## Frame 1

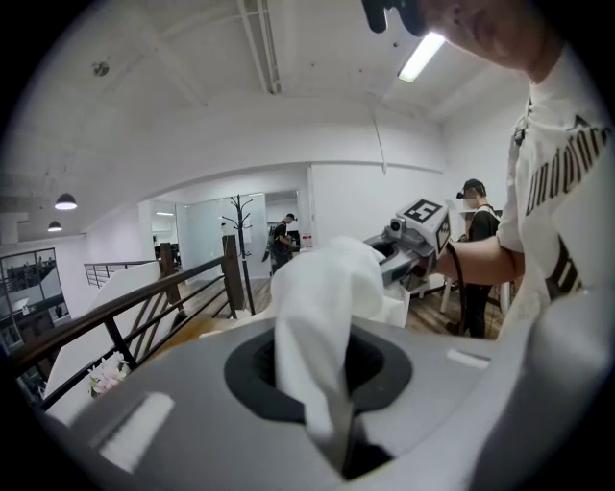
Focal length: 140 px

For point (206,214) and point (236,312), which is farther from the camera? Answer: Point (206,214).
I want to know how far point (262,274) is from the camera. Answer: Approx. 4.06 m.
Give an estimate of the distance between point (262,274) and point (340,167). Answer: Approx. 3.45 m.
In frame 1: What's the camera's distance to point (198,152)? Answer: Approx. 1.67 m.
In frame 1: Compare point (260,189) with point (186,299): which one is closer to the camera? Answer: Point (186,299).
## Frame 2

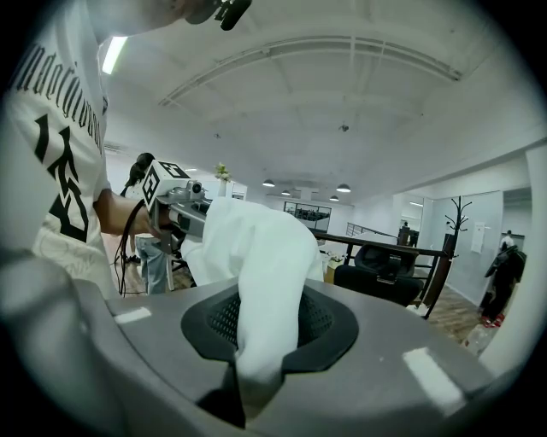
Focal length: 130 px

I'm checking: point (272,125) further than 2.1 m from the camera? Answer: Yes.
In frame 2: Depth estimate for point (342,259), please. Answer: Approx. 1.19 m.
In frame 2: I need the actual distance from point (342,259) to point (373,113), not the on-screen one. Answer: Approx. 3.16 m.
